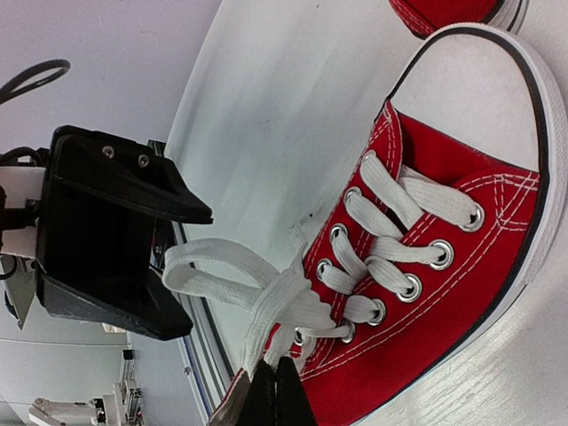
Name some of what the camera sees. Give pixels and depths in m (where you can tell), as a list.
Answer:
- lace [284, 297]
- red canvas [444, 328]: 0.090 m

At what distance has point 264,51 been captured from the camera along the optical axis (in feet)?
0.986

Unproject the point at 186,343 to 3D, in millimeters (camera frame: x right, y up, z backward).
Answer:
(-116, -167, -357)

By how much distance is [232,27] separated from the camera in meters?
0.393

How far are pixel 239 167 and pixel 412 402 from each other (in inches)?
10.17

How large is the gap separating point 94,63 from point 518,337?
0.658 meters

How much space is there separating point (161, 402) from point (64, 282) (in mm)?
487

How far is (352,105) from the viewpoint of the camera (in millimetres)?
188

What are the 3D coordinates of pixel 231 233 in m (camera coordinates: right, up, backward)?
(-0.047, -0.020, -0.309)

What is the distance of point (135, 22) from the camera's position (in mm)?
438

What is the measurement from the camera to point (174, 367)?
0.402m

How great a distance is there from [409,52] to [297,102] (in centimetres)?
10.6

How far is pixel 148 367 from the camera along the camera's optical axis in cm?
54.1

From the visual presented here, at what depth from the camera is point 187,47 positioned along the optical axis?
50.7 cm

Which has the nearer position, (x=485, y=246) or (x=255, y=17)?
(x=485, y=246)

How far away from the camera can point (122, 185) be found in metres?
0.104

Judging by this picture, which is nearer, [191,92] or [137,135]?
[191,92]
